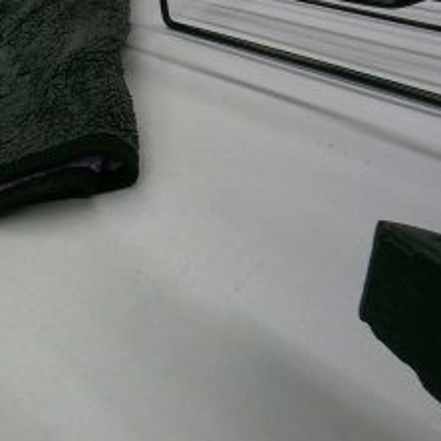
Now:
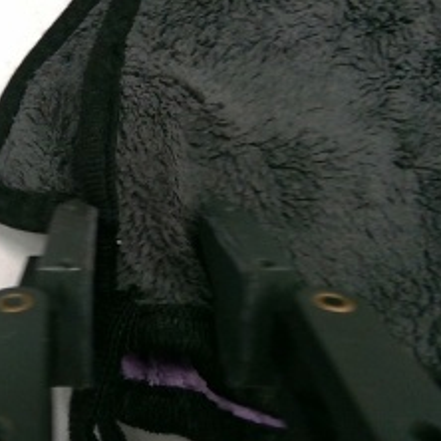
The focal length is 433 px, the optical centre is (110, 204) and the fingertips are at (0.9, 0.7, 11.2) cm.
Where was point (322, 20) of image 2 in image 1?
out of view
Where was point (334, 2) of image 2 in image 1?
[2, 22]
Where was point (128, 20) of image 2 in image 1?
out of view
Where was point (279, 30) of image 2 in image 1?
out of view
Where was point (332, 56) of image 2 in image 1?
out of view
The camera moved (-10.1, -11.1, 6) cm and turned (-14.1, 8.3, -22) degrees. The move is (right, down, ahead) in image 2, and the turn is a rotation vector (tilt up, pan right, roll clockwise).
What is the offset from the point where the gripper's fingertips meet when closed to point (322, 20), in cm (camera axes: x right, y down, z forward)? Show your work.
Match in image 1: out of view, so can't triangulate
Depth by eye ≈ 12.8 cm
Right of the camera = (x - centre x) * depth / focal length = (322 - 110) * 12.8 / 433 = 6.3 cm
Down from the camera = (y - centre y) * depth / focal length = (20 - 204) * 12.8 / 433 = -5.4 cm
Offset = (right, down, depth) - fingertips = (6.3, -5.4, 12.8) - (0.9, 0.7, 11.2) = (5.4, -6.1, 1.6) cm
Between the fingers? no
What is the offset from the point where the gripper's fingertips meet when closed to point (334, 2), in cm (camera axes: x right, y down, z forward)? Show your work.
Match in image 1: (2, 22)
Lens distortion: small
With the camera's turn undone = (2, 22) rotated by (14.1, -8.3, 22) degrees = (27, -179)
Parallax in x = 27 - 334 = -307 px
Pixels from centre = 27 - 110 = -83 px
Depth = (focal length * move right - pixels from centre * move ahead) / parallax = (433 * (-10.1) - (-83) * 6) / (-307) = (-4373.3 - (-498)) / (-307) = -3875.3 / (-307) = 12.6 cm
Right of the camera = (x - centre x) * depth / focal length = (334 - 110) * 12.6 / 433 = 6.5 cm
Down from the camera = (y - centre y) * depth / focal length = (2 - 204) * 12.6 / 433 = -5.9 cm
Offset = (right, down, depth) - fingertips = (6.5, -5.9, 12.6) - (0.9, 0.7, 11.2) = (5.6, -6.6, 1.4) cm
Between the fingers? no
